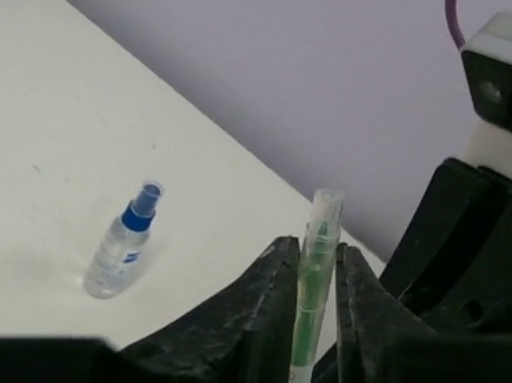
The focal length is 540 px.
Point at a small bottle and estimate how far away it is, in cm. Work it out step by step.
Position in the image: (108, 276)
Endpoints: (108, 231), (141, 248)
Size in the image = √((141 - 108)² + (248 - 231)²) = 37 px
True size ≈ 2.9 cm
Distance = focal length × true size / size in the image = 540 × 2.9 / 37 = 42.3 cm
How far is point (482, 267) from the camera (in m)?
0.192
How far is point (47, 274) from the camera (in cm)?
45.9
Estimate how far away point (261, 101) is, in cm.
77.1
